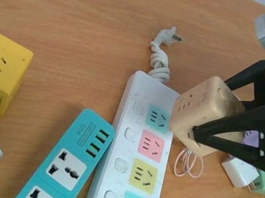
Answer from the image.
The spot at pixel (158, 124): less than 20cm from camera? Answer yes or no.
no

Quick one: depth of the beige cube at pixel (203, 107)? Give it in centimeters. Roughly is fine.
I'd say 29cm.

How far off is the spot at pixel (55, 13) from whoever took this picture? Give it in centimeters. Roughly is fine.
The spot at pixel (55, 13) sits about 43cm away.

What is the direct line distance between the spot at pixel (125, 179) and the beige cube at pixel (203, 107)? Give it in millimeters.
119mm

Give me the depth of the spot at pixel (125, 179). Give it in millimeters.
333mm or so.

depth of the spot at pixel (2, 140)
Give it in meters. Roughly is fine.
0.31m or so.

